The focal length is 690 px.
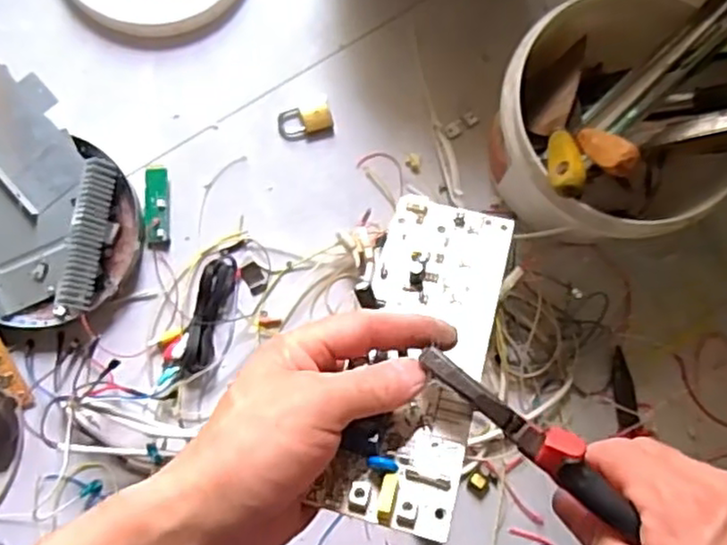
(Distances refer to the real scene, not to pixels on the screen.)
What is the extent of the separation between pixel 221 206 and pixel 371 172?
16.8 cm

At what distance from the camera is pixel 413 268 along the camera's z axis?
1.277ft

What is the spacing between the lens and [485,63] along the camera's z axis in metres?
0.798

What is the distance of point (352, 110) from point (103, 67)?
27.4cm

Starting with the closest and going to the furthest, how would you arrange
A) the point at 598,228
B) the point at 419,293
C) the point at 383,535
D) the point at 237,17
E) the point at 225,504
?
1. the point at 225,504
2. the point at 419,293
3. the point at 598,228
4. the point at 383,535
5. the point at 237,17

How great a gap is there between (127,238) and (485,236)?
458mm

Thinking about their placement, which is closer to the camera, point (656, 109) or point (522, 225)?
point (656, 109)

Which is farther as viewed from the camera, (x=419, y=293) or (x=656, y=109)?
(x=656, y=109)

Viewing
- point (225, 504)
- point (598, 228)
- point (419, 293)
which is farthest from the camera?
point (598, 228)

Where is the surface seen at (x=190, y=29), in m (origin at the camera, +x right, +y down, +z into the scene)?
(-0.187, -0.263, 0.746)

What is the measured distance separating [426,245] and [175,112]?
0.455 metres

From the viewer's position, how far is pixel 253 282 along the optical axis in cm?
73.6

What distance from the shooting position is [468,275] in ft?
1.281

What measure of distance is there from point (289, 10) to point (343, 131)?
6.15 inches

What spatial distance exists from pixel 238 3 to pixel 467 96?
28.1 cm

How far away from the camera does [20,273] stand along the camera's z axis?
0.706m

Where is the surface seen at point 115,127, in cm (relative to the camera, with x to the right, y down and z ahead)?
(-26.4, -15.5, 73.5)

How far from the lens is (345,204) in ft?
2.477

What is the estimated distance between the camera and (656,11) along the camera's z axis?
706 mm

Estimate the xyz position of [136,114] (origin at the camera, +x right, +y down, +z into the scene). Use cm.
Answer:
(-24.6, -17.0, 74.5)

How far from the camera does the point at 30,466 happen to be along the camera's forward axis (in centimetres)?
70.1

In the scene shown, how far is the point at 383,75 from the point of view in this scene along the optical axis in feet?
2.536
